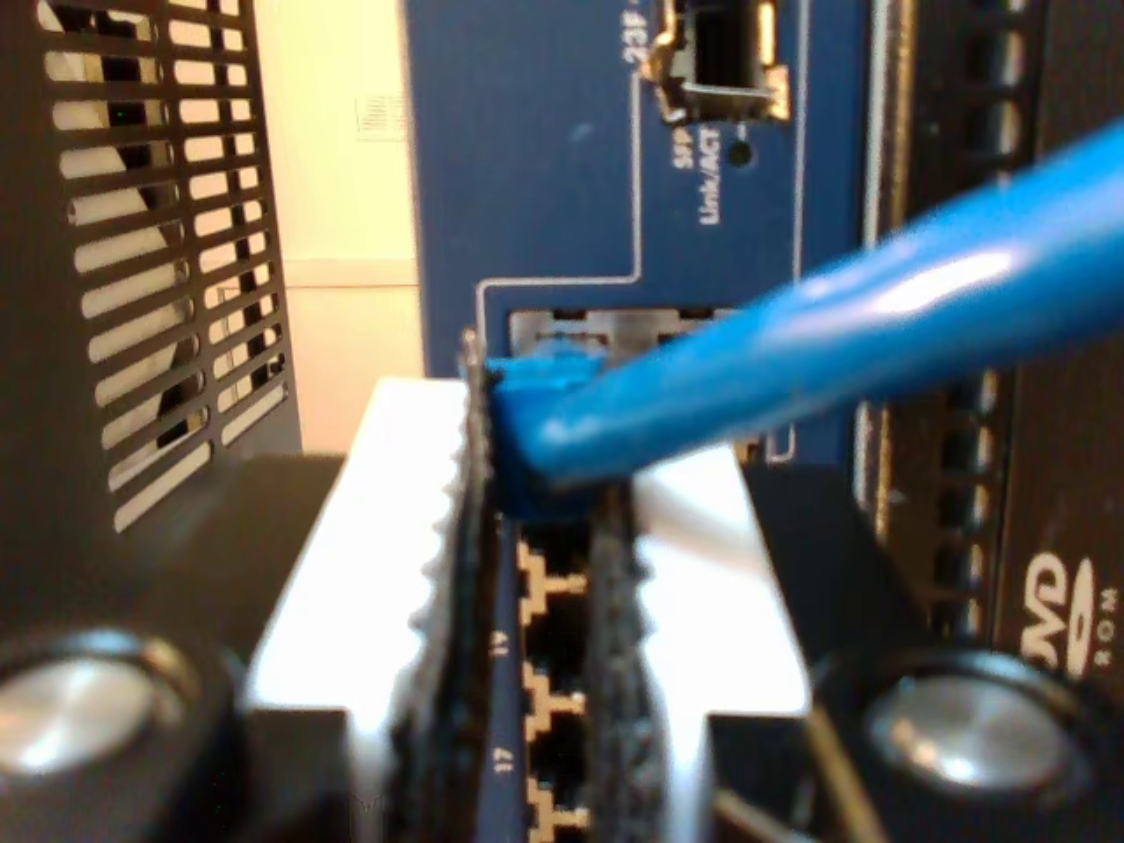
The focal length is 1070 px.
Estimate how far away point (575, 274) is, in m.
0.112
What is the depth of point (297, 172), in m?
2.105
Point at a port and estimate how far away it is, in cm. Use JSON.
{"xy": [712, 65], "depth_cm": 10.5}
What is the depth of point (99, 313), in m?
0.358
